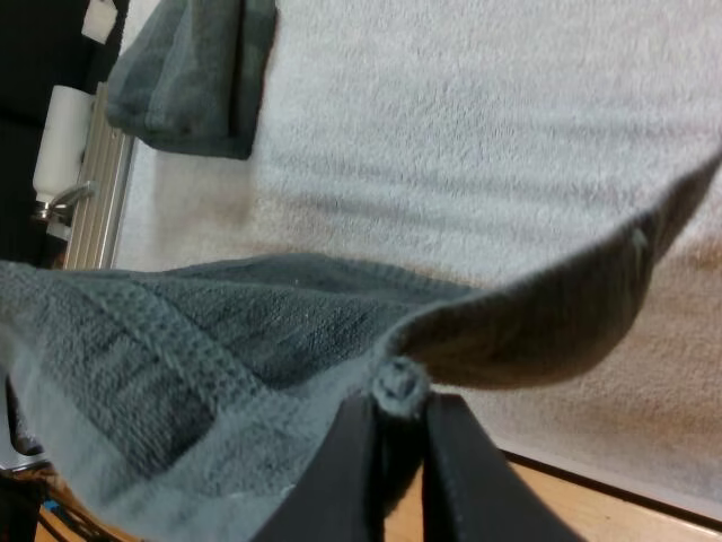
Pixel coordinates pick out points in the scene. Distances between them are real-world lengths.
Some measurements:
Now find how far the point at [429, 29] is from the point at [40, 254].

111.9 cm

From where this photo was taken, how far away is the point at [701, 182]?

38.4 cm

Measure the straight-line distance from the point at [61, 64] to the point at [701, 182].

118.7 cm

